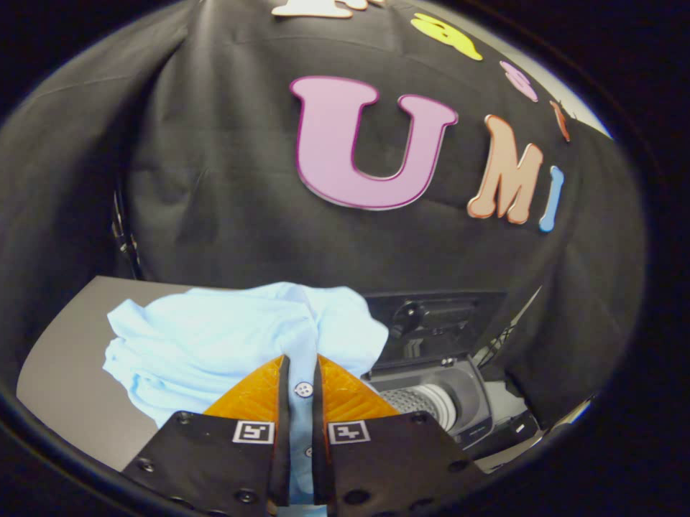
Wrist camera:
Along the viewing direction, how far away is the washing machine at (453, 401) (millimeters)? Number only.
433
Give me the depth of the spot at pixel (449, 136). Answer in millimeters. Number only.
394
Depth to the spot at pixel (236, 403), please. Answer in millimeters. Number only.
71
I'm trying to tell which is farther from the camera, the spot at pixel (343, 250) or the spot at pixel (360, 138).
spot at pixel (343, 250)
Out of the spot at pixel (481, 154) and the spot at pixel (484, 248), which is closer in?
spot at pixel (481, 154)
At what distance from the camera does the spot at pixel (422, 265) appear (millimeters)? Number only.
588
